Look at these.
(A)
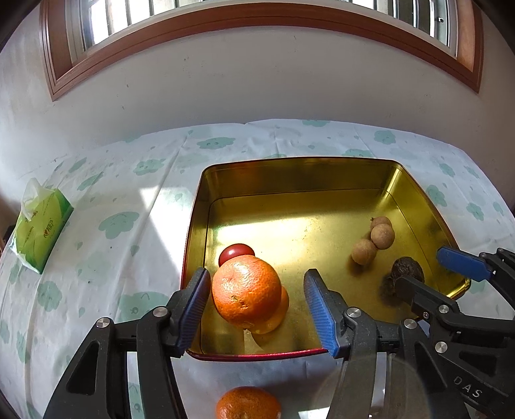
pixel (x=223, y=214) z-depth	22.3 centimetres
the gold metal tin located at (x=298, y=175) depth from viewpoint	22.4 centimetres
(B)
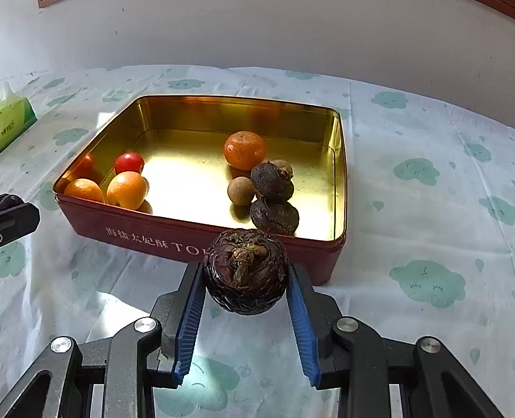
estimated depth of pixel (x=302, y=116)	29.4 centimetres
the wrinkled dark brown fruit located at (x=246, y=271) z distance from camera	10.8 centimetres
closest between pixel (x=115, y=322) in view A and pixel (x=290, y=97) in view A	Pixel (x=115, y=322) in view A
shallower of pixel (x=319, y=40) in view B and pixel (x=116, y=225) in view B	Pixel (x=116, y=225) in view B
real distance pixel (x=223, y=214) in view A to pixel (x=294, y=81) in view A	41.3 centimetres
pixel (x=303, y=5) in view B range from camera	47.3 centimetres
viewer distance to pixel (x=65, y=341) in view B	6.3 centimetres
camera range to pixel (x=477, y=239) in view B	22.1 centimetres
